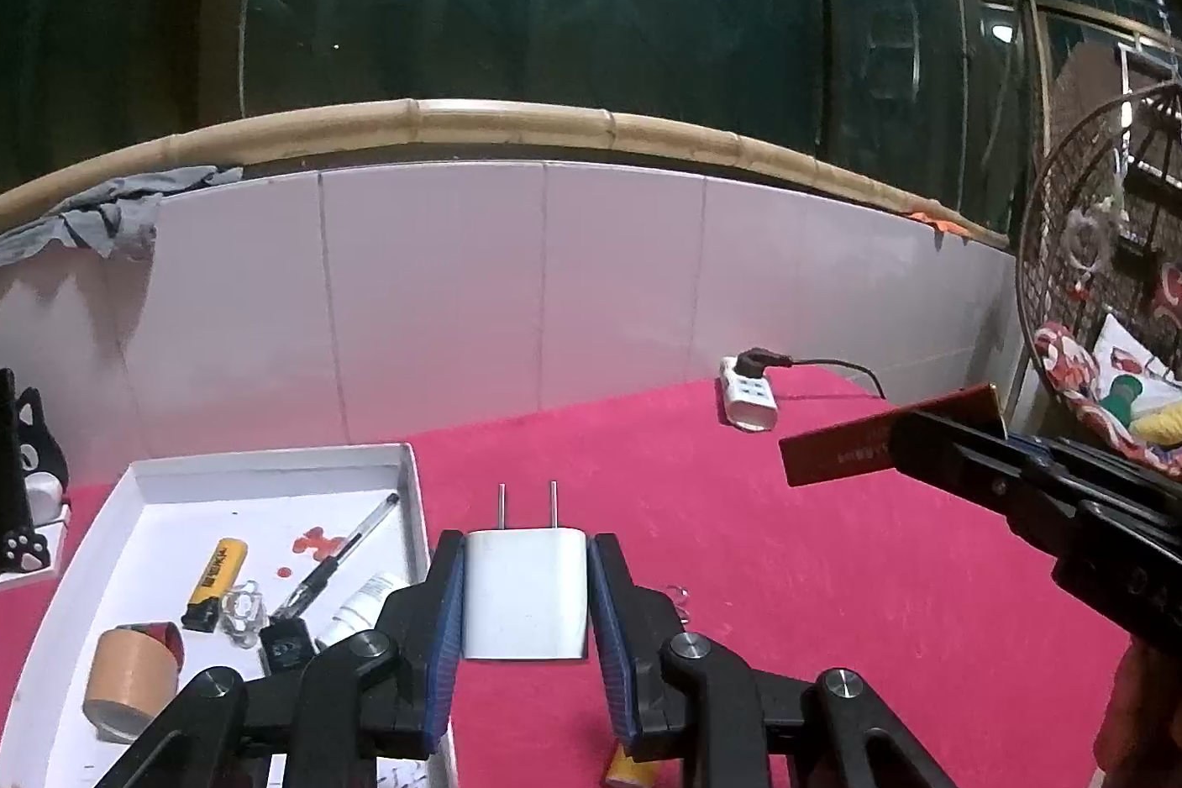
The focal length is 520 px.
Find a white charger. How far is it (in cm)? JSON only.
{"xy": [524, 610], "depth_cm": 10.1}
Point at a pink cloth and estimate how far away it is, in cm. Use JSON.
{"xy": [884, 575], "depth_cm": 32.0}
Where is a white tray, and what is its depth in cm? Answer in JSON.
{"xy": [142, 557], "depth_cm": 31.3}
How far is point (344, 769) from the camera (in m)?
0.053
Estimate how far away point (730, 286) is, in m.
0.579
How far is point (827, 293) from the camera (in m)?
0.665
